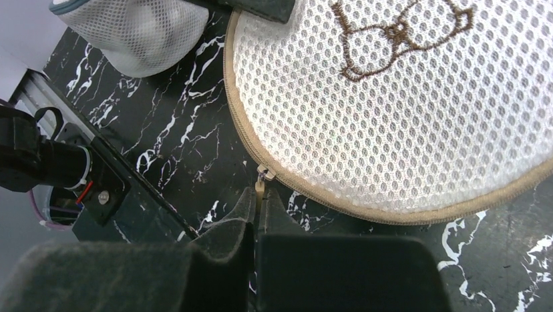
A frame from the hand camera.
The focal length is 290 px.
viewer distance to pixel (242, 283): 8 centimeters
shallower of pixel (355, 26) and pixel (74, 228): Pixel (355, 26)
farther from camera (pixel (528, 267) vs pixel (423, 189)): Pixel (528, 267)
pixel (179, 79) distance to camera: 39 centimeters
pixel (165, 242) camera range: 34 centimeters
